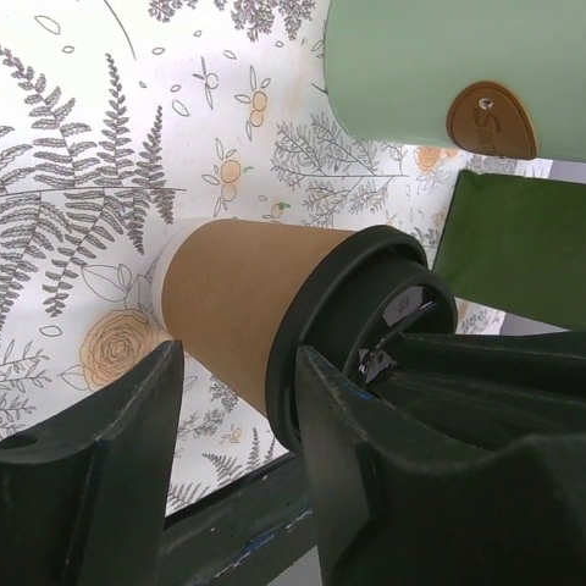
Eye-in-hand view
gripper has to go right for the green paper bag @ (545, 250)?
yes
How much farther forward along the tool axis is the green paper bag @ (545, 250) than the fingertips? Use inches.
I'd say 7.5 inches.
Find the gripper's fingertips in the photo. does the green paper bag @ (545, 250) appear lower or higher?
In the photo, the green paper bag @ (545, 250) appears higher than the gripper's fingertips.
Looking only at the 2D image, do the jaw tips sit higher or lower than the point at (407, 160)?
The jaw tips are lower in the 2D image.
